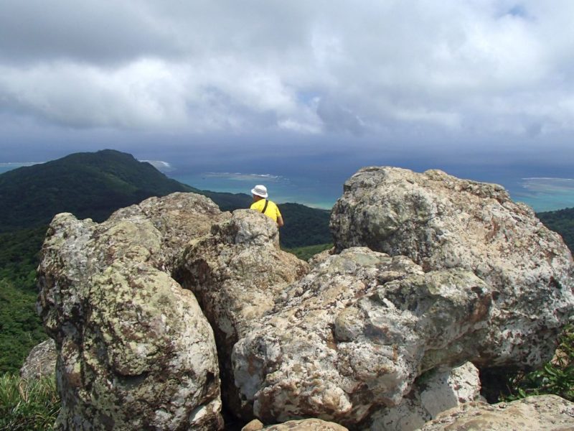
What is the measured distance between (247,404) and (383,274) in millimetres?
2688

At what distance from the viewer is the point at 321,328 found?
579cm

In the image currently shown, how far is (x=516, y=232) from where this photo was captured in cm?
763

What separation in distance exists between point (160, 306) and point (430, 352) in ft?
12.5

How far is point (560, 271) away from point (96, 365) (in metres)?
7.36

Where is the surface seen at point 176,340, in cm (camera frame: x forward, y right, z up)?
(588, -150, -170)

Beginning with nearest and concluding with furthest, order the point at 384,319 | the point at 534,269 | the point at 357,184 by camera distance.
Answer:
the point at 384,319 < the point at 534,269 < the point at 357,184

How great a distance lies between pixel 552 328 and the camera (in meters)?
7.12

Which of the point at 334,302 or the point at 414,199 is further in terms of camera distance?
the point at 414,199

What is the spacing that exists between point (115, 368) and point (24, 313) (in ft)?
150

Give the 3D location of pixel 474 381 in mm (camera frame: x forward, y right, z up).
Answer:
(6668, 2888, -2545)

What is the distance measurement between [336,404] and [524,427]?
6.71 feet

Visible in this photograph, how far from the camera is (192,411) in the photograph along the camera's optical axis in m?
6.00

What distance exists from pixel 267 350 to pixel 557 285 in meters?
4.96

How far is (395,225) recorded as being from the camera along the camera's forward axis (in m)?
7.68

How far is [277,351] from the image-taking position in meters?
5.64

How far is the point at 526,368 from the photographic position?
732 cm

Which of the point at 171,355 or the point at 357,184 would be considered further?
the point at 357,184

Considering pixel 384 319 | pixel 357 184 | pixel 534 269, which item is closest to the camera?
pixel 384 319

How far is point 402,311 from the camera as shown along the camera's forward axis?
5707 millimetres

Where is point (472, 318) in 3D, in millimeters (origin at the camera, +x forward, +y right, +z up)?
(5820, 2492, -1383)

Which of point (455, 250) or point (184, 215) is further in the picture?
point (184, 215)

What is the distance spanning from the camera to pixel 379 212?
308 inches
